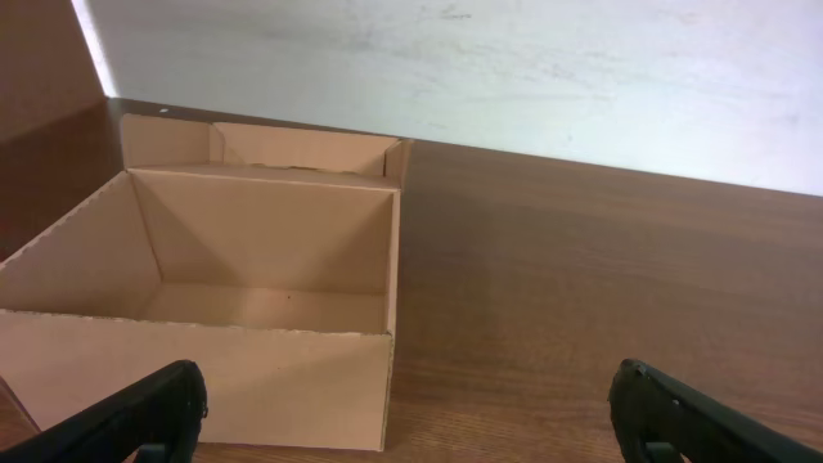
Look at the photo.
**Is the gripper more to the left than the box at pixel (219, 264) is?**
no

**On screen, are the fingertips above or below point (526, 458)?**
above

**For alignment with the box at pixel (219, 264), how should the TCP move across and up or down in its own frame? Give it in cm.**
left 15.2 cm / down 9.4 cm

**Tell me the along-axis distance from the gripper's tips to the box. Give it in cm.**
21.2 cm

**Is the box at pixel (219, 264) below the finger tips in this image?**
no

